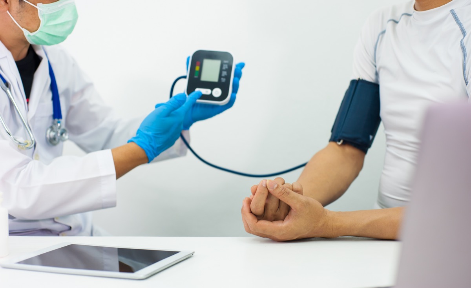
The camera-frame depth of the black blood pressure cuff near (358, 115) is 1.29 metres.
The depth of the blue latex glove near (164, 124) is 1.34 metres.
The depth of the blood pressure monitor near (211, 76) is 1.40 metres.
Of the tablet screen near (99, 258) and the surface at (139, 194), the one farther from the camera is the surface at (139, 194).
